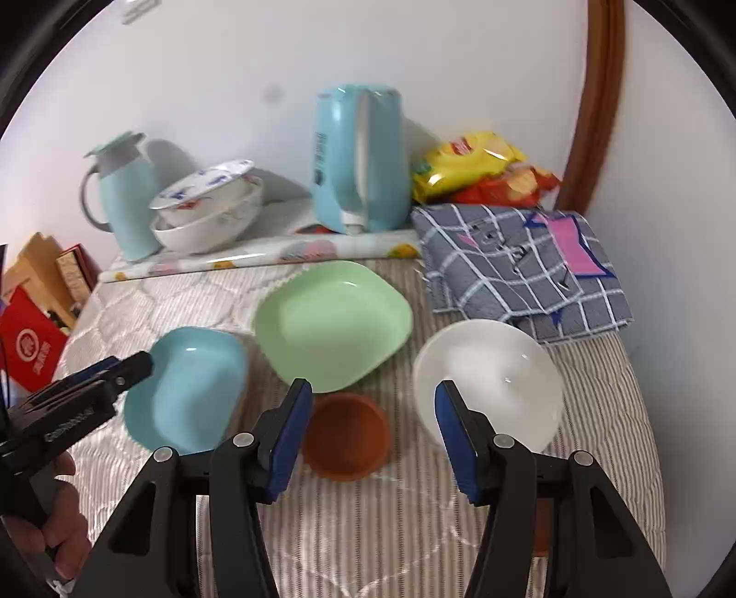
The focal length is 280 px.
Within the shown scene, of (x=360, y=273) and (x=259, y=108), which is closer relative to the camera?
(x=360, y=273)

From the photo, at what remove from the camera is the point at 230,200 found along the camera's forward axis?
0.341 m

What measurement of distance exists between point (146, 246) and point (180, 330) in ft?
0.903

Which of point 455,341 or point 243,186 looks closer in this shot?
point 455,341

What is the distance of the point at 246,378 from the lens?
228 millimetres

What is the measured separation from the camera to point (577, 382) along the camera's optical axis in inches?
9.63

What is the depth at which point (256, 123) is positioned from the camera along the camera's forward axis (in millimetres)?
370

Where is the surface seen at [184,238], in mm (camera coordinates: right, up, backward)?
(-259, 104, -314)

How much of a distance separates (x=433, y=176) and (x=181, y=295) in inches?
15.77

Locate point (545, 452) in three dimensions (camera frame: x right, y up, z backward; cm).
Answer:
(15.8, -12.8, -20.4)

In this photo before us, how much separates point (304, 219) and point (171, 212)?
0.214 metres

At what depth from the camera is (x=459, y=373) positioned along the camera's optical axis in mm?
230

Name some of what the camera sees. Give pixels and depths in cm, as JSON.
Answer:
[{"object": "striped quilted cover", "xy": [368, 528], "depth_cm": 17.6}, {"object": "green plate", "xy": [331, 322], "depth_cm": 30.3}, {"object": "round white bowl", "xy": [487, 382], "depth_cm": 22.9}, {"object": "small brown bowl", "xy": [345, 436], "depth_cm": 21.8}]

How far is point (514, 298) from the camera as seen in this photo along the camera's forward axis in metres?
0.244

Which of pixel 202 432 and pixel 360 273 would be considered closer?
pixel 202 432

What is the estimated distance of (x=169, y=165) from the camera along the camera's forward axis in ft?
1.283

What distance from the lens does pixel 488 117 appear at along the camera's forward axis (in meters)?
0.376

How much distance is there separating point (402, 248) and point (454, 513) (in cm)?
29.3
